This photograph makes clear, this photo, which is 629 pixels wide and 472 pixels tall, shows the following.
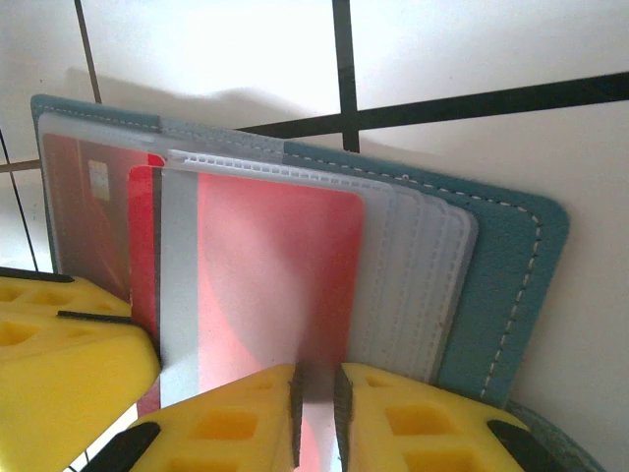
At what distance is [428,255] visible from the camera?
0.069m

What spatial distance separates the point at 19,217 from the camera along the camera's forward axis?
8.04 inches

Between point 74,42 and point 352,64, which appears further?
point 74,42

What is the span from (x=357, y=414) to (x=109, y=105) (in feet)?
0.409

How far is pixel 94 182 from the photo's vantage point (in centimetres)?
11.3

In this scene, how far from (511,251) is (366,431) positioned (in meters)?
0.038

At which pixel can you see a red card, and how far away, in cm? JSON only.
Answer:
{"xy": [266, 276], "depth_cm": 8.6}

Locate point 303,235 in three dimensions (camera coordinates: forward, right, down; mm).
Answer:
(80, -2, -1)

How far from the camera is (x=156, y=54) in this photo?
0.361ft

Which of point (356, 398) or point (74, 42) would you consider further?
point (74, 42)

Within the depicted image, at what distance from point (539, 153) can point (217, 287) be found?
0.235 ft

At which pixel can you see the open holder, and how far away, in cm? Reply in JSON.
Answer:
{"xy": [511, 266], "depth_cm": 6.4}

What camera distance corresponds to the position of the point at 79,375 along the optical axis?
85 mm

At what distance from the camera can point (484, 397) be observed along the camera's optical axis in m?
0.071

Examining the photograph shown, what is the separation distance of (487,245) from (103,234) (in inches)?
4.19

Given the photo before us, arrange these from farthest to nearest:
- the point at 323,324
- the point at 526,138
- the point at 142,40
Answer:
the point at 142,40 → the point at 323,324 → the point at 526,138

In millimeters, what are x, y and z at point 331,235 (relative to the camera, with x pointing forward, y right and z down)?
(77, 3, -1)

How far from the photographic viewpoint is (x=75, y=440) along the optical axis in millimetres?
85

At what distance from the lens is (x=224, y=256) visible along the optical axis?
0.089m
